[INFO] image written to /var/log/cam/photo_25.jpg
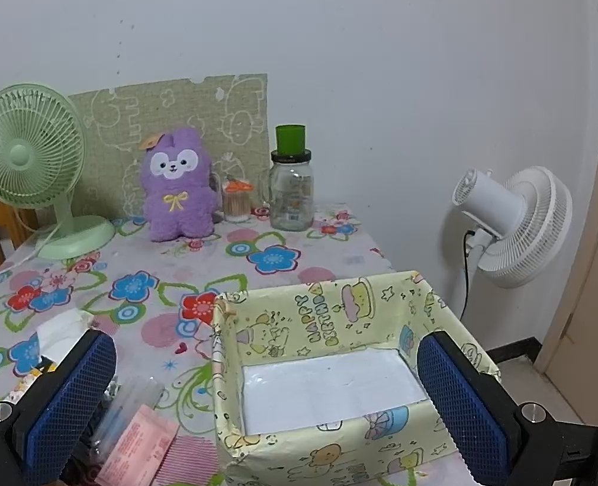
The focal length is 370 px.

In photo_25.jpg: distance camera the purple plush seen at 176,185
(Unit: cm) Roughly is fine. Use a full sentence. Seen from the camera, the purple plush seen at 176,185 lies at a depth of 62 centimeters.
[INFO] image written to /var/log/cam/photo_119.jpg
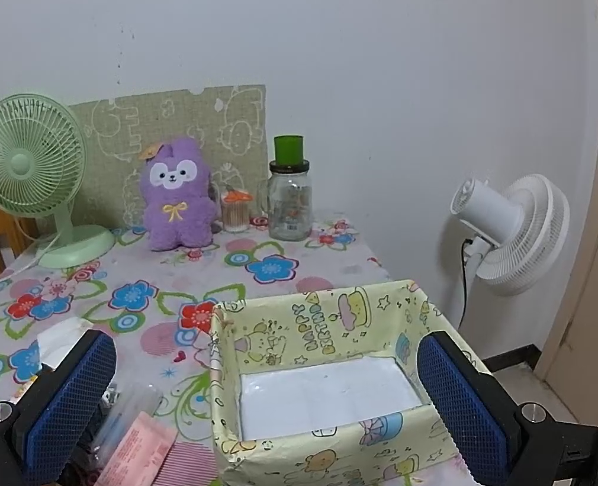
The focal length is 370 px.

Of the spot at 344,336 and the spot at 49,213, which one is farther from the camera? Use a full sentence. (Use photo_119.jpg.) Between the spot at 49,213 and the spot at 344,336, the object deeper in the scene is the spot at 49,213.
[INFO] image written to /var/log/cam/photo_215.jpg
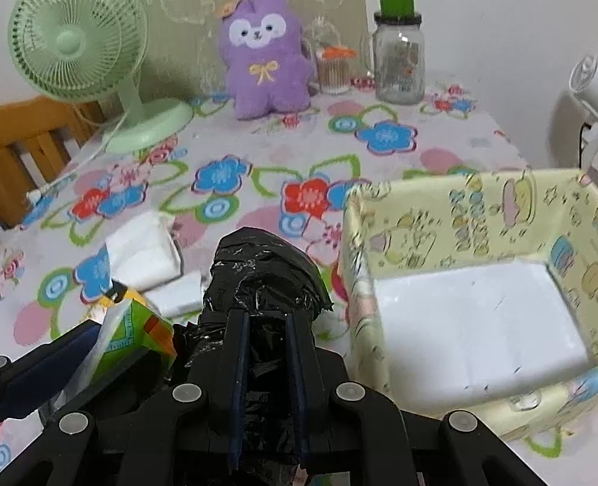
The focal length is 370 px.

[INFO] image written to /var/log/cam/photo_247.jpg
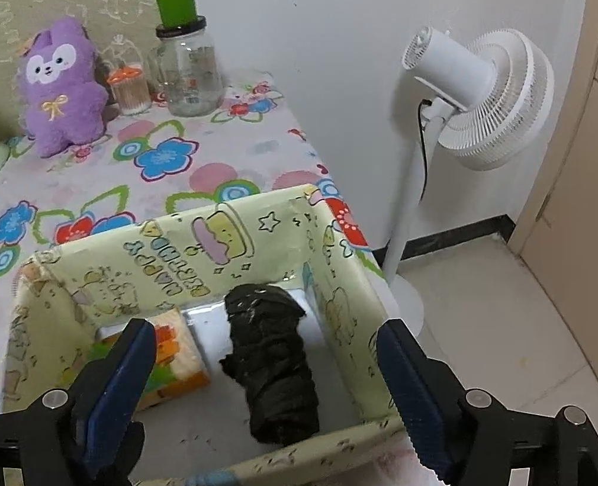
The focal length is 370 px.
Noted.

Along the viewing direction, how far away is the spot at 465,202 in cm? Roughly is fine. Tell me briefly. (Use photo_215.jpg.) The spot at 465,202 sits 23 centimeters from the camera.
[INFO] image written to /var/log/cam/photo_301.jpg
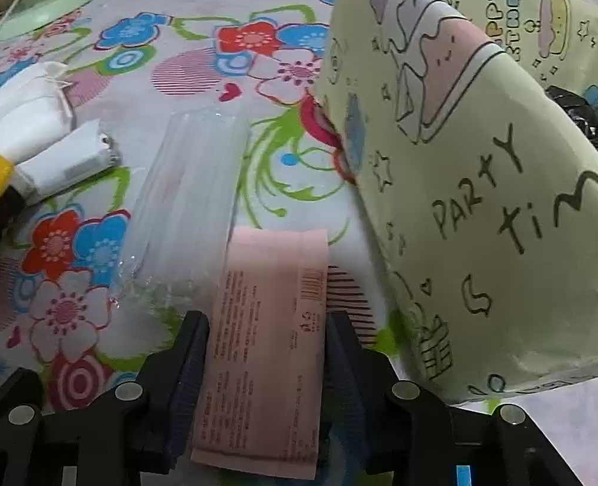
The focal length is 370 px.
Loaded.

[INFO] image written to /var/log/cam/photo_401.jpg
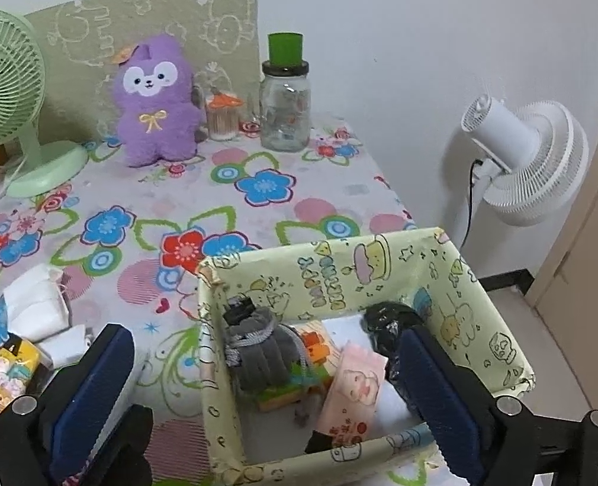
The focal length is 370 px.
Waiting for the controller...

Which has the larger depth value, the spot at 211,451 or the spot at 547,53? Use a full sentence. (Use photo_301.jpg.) From the camera's viewpoint, the farther of the spot at 211,451 and the spot at 547,53 is the spot at 547,53.
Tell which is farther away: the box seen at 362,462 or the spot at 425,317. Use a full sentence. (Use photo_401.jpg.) Of the box seen at 362,462 and the spot at 425,317, the more distant from the viewpoint is the spot at 425,317.
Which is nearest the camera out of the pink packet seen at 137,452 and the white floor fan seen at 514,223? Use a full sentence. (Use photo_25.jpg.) The nearer to the camera, of the pink packet seen at 137,452 and the white floor fan seen at 514,223, is the pink packet.
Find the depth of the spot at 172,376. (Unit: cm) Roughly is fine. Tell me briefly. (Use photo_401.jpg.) The depth at the spot at 172,376 is 28 centimeters.
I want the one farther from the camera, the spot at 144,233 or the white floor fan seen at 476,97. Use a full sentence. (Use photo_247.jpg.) Of the spot at 144,233 and the white floor fan seen at 476,97, the one with the larger depth is the white floor fan seen at 476,97.
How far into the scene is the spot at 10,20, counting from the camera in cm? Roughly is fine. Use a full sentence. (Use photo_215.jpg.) Looking through the camera, the spot at 10,20 is about 31 centimeters away.
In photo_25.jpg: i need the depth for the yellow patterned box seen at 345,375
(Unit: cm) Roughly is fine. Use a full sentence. The camera is separated from the yellow patterned box seen at 345,375 by 34 centimeters.
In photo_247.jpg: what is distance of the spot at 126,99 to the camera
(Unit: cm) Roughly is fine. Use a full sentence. The estimated depth of the spot at 126,99 from the camera is 50 centimeters.
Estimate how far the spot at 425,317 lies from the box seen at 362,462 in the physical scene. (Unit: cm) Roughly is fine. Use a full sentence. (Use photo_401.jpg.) The actual distance between the box seen at 362,462 and the spot at 425,317 is close to 17 centimeters.
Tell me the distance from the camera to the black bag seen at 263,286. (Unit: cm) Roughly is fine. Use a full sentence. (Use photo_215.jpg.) The camera sees the black bag seen at 263,286 at a depth of 14 centimeters.
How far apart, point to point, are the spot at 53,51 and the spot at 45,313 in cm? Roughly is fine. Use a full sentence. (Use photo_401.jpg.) The 3D distance between the spot at 53,51 and the spot at 45,313 comes to 51 centimeters.
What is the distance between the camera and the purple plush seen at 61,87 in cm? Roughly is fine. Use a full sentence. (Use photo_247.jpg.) The distance between the lens and the purple plush seen at 61,87 is 41 centimeters.
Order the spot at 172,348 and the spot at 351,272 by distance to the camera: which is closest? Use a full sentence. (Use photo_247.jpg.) The nearer to the camera, of the spot at 172,348 and the spot at 351,272, is the spot at 351,272.
